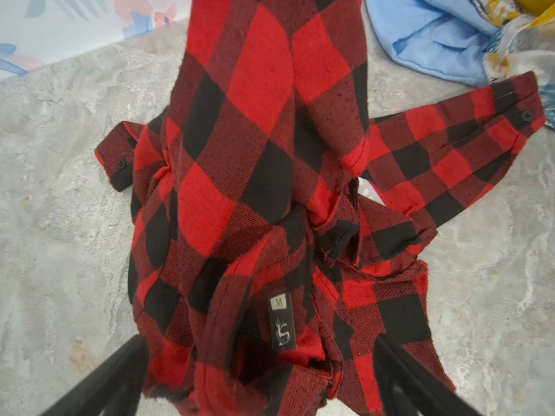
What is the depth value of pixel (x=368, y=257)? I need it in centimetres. 24 cm.
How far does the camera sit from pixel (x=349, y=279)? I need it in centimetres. 24 cm.
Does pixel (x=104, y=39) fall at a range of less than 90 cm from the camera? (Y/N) Y.
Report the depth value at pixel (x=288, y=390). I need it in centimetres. 15 cm.
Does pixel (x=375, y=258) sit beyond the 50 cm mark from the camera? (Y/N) N.
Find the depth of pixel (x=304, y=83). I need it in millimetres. 142 mm.
